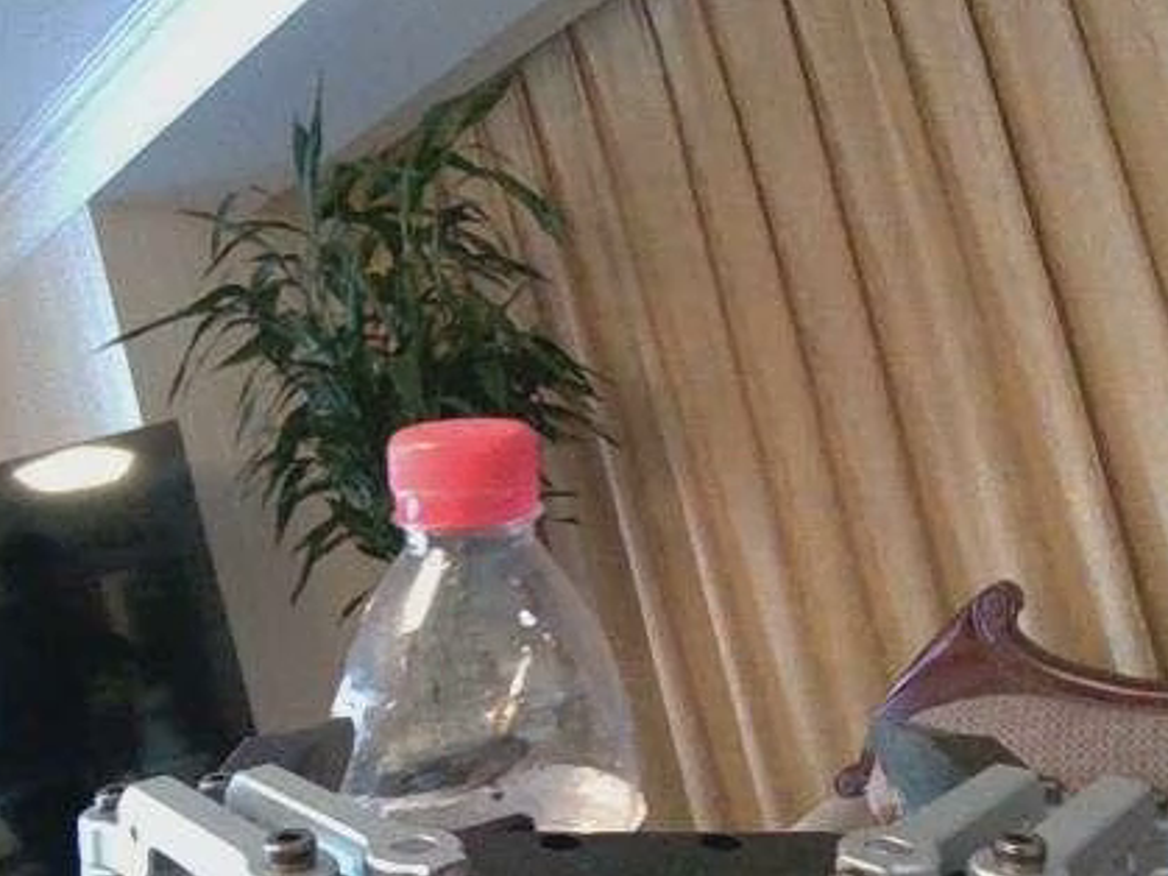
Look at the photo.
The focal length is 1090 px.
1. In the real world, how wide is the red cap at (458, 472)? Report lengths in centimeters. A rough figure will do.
3 centimeters.
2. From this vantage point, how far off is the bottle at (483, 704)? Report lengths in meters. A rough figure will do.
0.23 meters.
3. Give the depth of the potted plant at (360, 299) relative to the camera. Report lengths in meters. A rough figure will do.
2.06 meters.
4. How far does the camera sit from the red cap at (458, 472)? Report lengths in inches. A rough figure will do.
9 inches.
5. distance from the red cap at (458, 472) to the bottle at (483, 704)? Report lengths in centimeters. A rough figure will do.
5 centimeters.
